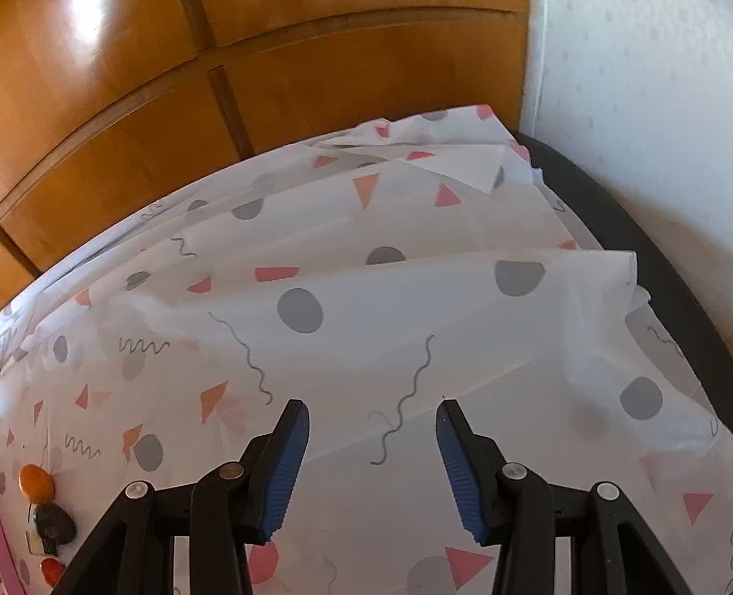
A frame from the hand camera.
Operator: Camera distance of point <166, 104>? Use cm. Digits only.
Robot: 26.6
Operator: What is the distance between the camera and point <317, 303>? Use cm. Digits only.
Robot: 20.6
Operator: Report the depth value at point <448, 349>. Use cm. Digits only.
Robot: 19.7
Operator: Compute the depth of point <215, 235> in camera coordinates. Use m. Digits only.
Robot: 0.271
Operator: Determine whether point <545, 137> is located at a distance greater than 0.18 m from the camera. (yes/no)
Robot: yes
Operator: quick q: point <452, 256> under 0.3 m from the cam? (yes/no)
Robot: yes
